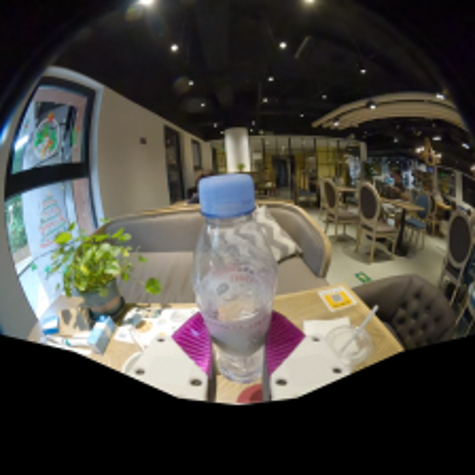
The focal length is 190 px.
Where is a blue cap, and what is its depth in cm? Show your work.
Location: (223, 196)
Edge pixels: (225, 174), (225, 217)
Size in pixels = 217 - 174 = 43 px
True size ≈ 1.8 cm
Depth = focal length · true size / size in pixels = 190 · 1.8 / 43 = 8.0 cm
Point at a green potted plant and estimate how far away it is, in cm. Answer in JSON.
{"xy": [92, 266], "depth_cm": 35.2}
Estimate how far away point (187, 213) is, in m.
1.40
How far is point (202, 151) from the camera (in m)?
5.63
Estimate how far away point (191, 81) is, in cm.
188.0
